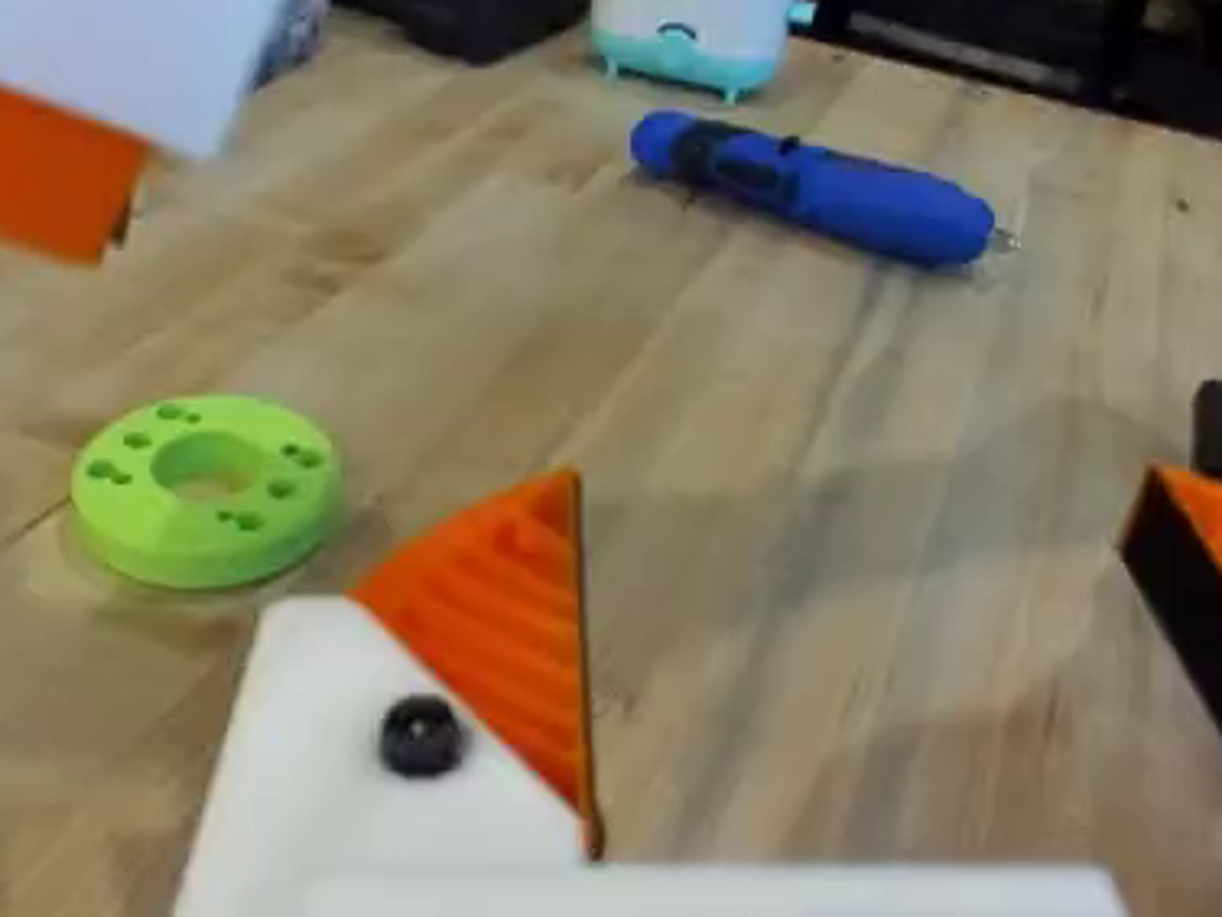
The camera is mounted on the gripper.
Query: Do you know how wide the green disc is?
Result: To fit around the green disc, the fingers should spread 86 mm.
Query: I need the actual distance from the blue screwdriver seen at (885, 206) to the green disc seen at (206, 479), not the on-screen one.
Result: The green disc seen at (206, 479) lies at a distance from the blue screwdriver seen at (885, 206) of about 382 mm.
